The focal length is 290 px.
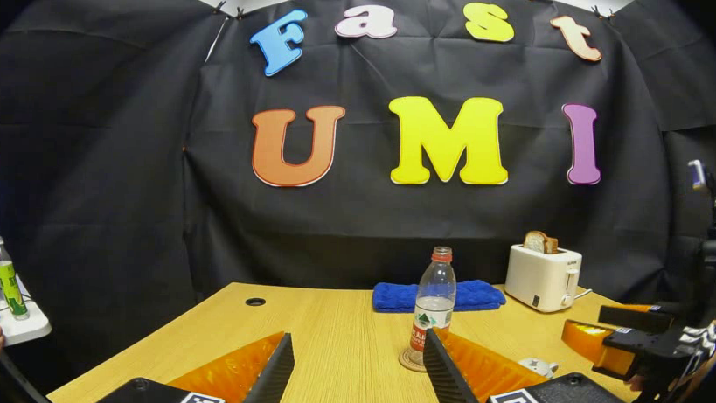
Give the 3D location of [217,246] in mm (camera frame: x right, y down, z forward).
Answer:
(-437, 154, 768)

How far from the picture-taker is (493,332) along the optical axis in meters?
0.43

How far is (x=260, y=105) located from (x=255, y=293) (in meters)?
0.63

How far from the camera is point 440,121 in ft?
2.31

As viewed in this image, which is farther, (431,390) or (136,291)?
(136,291)

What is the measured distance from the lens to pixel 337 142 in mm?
747

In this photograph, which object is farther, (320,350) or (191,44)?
(191,44)

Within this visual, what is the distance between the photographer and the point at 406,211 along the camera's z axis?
2.310 ft

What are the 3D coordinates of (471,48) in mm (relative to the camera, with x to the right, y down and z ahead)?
(355, -562, 702)

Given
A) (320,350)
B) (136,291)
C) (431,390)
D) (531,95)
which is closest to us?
(431,390)

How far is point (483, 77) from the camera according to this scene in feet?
2.28

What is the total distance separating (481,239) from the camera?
67.7 cm

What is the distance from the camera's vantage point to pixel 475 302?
0.57 meters

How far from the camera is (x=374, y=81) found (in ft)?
2.46

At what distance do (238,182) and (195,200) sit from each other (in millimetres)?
163

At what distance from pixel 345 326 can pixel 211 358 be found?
267mm

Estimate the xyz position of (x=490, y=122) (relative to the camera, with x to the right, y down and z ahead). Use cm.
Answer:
(36.7, -25.5, 68.1)

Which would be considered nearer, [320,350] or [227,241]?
[320,350]

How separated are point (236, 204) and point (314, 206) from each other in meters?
0.24

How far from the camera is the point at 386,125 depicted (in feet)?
2.41

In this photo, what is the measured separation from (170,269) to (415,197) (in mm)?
745

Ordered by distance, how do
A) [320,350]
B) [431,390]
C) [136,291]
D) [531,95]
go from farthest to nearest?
[531,95], [136,291], [320,350], [431,390]

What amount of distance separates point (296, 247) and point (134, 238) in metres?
0.48
